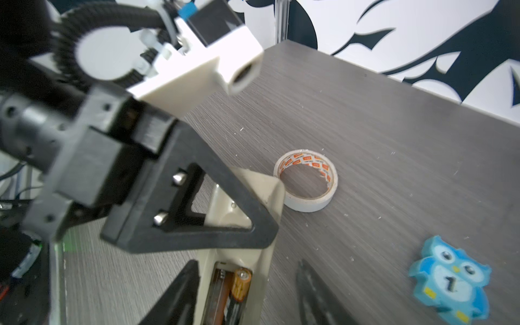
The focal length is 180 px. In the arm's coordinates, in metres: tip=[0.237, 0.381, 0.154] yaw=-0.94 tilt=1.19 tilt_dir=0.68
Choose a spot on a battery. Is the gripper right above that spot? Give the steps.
Battery: at (242, 273)
Going straight down, the gripper lands at: (249, 277)
Offset right in the image ~ -0.004 m
Offset up in the image ~ 0.002 m
Image right, in the arm's axes = (cos(yaw), sin(yaw)) = (cos(-0.94), sin(-0.94)) = (0.590, -0.808)
Image up, in the arm's axes = (-sin(yaw), cos(yaw)) = (0.808, 0.590)
Move = offset right * image right + offset up * image up = -0.004 * (0.590, -0.808) + 0.002 * (0.808, 0.590) = (-0.001, 0.004) m
New position = tip + move = (0.237, 0.381) + (-0.001, 0.004) = (0.236, 0.385) m
Length of the move = sqrt((-0.001)**2 + 0.004**2) = 0.004 m
Lined up (within 0.02 m)? 0.004 < 0.02, so yes
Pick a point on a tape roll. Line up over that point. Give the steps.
Tape roll: at (306, 157)
Going straight down, the gripper lands at: (249, 277)
Offset right in the image ~ 0.084 m
Offset up in the image ~ 0.180 m
Image right, in the arm's axes = (cos(yaw), sin(yaw)) = (cos(-0.94), sin(-0.94)) = (0.590, -0.808)
Image up, in the arm's axes = (-sin(yaw), cos(yaw)) = (0.808, 0.590)
Move = offset right * image right + offset up * image up = 0.084 * (0.590, -0.808) + 0.180 * (0.808, 0.590) = (0.195, 0.038) m
New position = tip + move = (0.237, 0.381) + (0.195, 0.038) = (0.432, 0.419) m
Length of the move = sqrt(0.195**2 + 0.038**2) = 0.199 m
Lined up before moving (within 0.02 m)? 0.199 >= 0.02, so no
